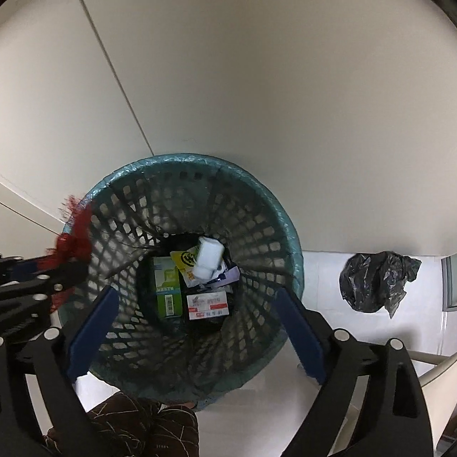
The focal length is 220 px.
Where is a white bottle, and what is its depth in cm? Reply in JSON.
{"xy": [210, 252], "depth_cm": 37.2}
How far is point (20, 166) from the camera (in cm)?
28.9
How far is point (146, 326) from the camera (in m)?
0.352
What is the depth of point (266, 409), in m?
0.547
